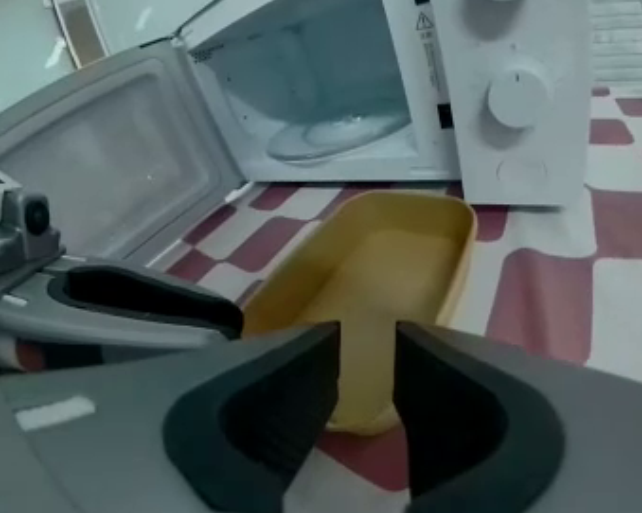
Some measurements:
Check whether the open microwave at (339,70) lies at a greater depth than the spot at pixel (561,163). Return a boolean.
true
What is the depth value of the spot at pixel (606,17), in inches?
I'd say 8.3 inches.
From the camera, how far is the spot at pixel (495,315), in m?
It's 0.160 meters away.
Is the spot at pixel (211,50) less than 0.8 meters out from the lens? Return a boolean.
true
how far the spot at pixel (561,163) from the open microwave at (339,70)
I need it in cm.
Somewhere around 46.7 centimeters.
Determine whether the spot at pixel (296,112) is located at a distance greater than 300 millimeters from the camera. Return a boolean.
true
